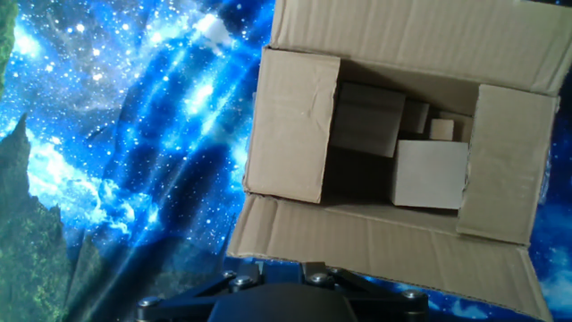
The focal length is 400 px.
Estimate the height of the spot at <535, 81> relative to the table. Measured up from the table, the spot at <535, 81> is at 14.2cm.
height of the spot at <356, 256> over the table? Measured up from the table, the spot at <356, 256> is at 15.0cm.
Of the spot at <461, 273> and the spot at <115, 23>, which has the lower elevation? The one that's lower is the spot at <115, 23>.
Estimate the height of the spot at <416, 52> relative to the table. The spot at <416, 52> is 14.6cm above the table.
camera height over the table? The lens's height over the table is 42.9cm.
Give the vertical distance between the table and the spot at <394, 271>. The spot at <394, 271> is 15.0cm above the table.
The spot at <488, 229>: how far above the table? Measured up from the table, the spot at <488, 229> is at 14.3cm.
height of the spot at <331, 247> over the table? The spot at <331, 247> is 15.1cm above the table.
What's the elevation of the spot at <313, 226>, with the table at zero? The spot at <313, 226> is 14.9cm above the table.
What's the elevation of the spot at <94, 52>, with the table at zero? Relative to the table, the height of the spot at <94, 52> is 0.0cm.
